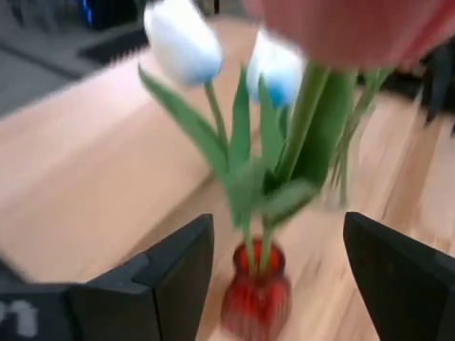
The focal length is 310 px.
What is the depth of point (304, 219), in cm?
38.2
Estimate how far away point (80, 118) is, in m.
0.28
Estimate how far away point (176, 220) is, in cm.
20.1
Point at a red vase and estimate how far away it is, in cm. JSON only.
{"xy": [257, 299], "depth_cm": 23.4}
